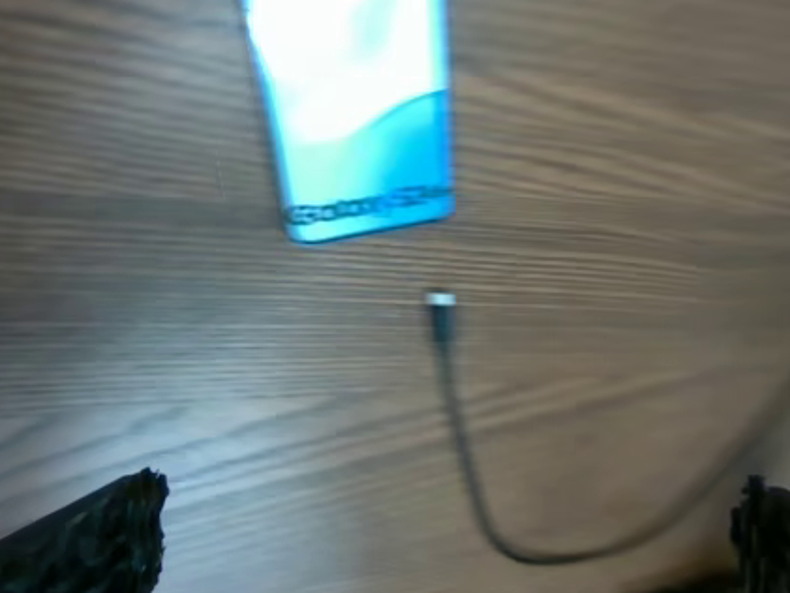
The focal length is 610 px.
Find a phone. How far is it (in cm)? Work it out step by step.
Location: (340, 12)
Opposite edges: (266, 100), (447, 91)
Apparent size = √((447 − 266)² + (100 − 91)²) = 181 px
Actual size ≈ 7.6 cm
Distance = focal length × actual size ÷ apparent size = 610 × 7.6 ÷ 181 = 25.6 cm
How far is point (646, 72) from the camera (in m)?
0.314
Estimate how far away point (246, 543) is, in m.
0.307
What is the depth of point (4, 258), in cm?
21.8
